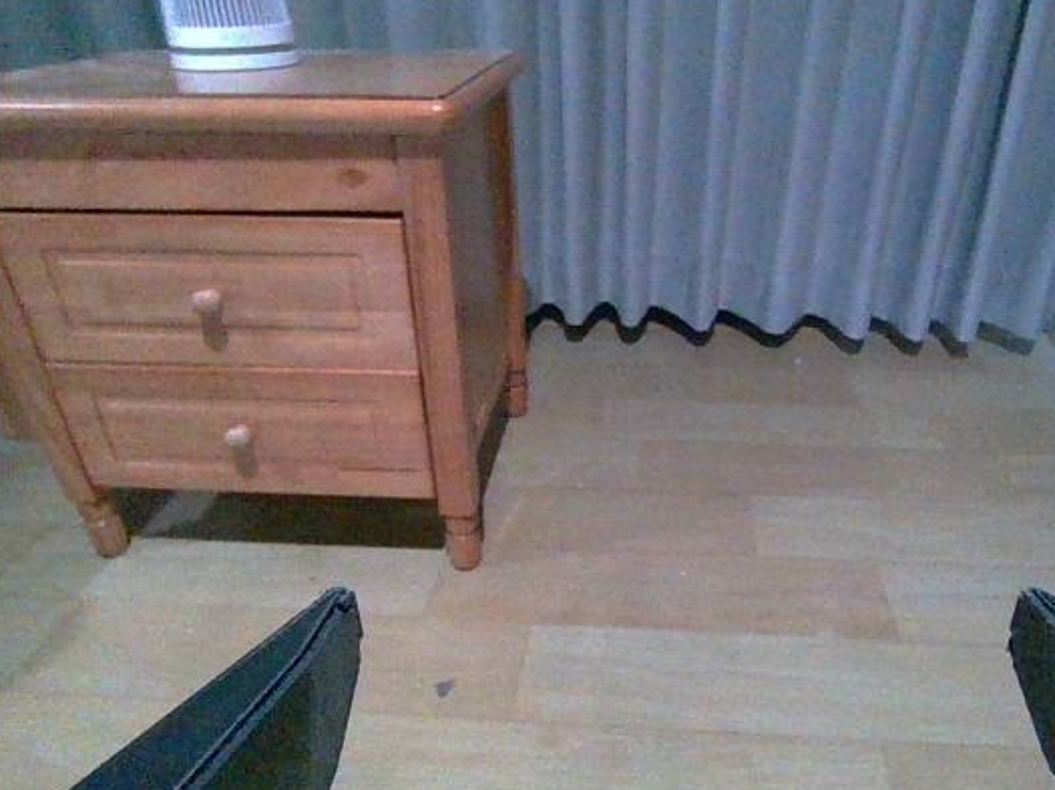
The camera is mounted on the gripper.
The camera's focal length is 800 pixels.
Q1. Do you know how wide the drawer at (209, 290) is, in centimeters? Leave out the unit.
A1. 14.4

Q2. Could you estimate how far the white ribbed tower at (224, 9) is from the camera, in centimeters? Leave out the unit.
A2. 75.7

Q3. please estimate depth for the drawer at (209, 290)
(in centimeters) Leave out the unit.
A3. 73.5

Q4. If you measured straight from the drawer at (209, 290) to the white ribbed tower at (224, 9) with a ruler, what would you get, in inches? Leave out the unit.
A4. 10.8

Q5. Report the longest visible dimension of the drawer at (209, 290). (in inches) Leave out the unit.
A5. 14.3

